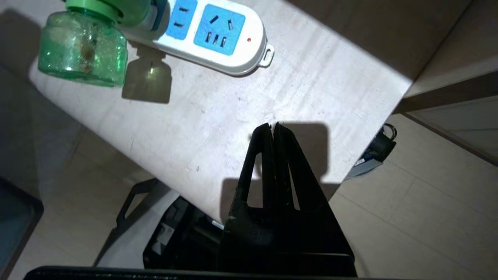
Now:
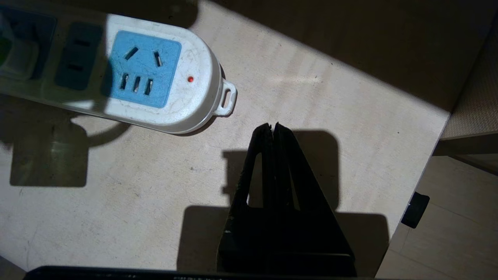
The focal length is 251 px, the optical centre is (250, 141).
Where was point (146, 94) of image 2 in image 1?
[221, 46]
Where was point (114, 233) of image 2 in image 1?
[186, 134]
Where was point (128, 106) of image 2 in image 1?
[209, 53]
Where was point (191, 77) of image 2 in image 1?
[249, 39]
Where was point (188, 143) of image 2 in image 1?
[238, 82]
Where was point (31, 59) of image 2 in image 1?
[154, 17]
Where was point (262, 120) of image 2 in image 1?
[288, 72]
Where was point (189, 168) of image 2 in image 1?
[238, 98]
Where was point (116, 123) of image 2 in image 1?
[193, 64]
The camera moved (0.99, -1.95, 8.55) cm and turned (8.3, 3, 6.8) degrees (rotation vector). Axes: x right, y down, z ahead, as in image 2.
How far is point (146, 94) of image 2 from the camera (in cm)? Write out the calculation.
Same point in image 1: (221, 46)
Lens distortion: small
Corrected for the turn = (221, 46) rotated by (-8.3, -3, -6.8) degrees = (200, 90)
Disparity in x = 200 - 146 = 54 px
Pixels from centre = 200 - 250 = -50 px
Depth = (focal length * move right - pixels from centre * move ahead) / disparity = (251 * 0.99 - (-50) * 8.55) / 54 = (248.49 - (-427.5)) / 54 = 675.99 / 54 = 12.5 cm
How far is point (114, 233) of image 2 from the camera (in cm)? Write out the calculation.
Same point in image 1: (186, 134)
Lens distortion: small
Corrected for the turn = (186, 134) rotated by (-8.3, -3, -6.8) degrees = (173, 179)
Disparity in x = 173 - 114 = 59 px
Pixels from centre = 173 - 250 = -77 px
Depth = (focal length * move right - pixels from centre * move ahead) / disparity = (251 * 0.99 - (-77) * 8.55) / 59 = (248.49 - (-658.35)) / 59 = 906.84 / 59 = 15.4 cm
